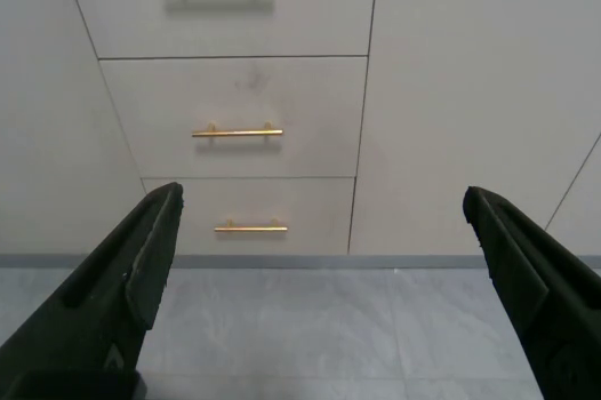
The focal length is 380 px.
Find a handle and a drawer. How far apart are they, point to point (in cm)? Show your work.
Handle: pixel (269, 132), depth ~ 65.8 cm
Drawer: pixel (298, 93), depth ~ 62.1 cm
Difference in the image plane ~ 7.8 cm
Depth difference = 65.8 - 62.1 = 3.7 cm
Total distance = sqrt(difference in the image plane**2 + depth difference**2) = sqrt(7.8**2 + 3.7**2) = 8.6 cm
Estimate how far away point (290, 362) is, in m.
0.777
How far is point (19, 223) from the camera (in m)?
0.844
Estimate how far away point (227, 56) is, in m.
0.577
